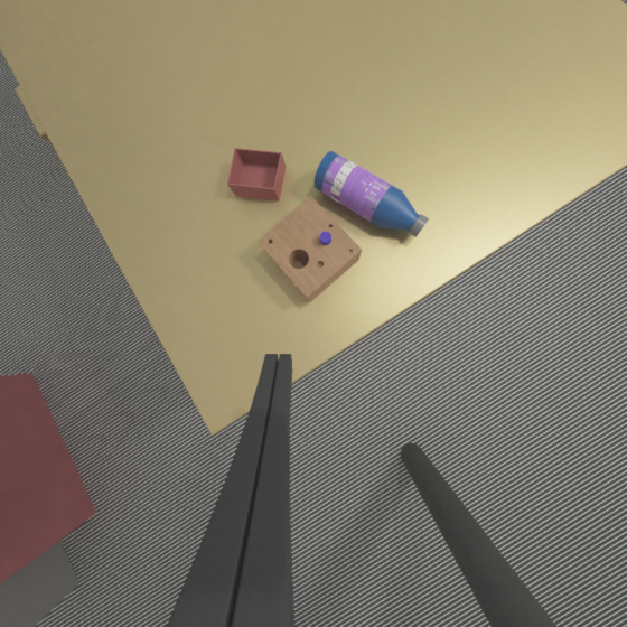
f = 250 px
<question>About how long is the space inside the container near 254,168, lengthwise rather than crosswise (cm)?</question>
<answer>7.3 cm</answer>
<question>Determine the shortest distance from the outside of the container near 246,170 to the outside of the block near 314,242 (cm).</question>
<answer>5.3 cm</answer>
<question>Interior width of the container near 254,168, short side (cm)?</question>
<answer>5.7 cm</answer>
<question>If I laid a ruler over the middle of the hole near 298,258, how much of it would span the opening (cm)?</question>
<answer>2.9 cm</answer>
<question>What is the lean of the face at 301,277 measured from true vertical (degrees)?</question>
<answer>90 deg</answer>
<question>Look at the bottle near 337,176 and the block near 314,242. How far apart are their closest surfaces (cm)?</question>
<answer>2.4 cm</answer>
